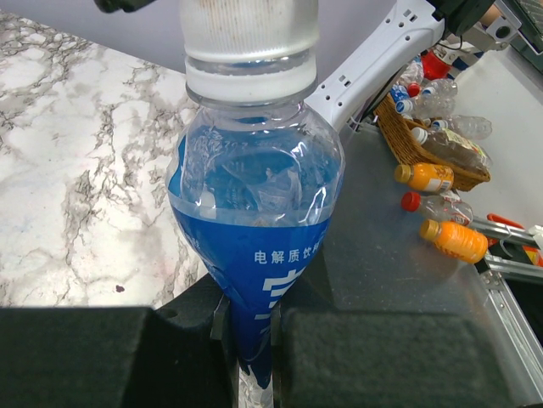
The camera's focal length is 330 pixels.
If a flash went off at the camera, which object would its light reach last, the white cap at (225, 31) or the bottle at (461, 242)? the bottle
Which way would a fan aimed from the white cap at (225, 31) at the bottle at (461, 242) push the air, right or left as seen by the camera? right
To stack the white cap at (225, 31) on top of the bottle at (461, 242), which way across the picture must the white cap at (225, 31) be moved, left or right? right
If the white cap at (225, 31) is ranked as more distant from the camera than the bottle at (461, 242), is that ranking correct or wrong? wrong
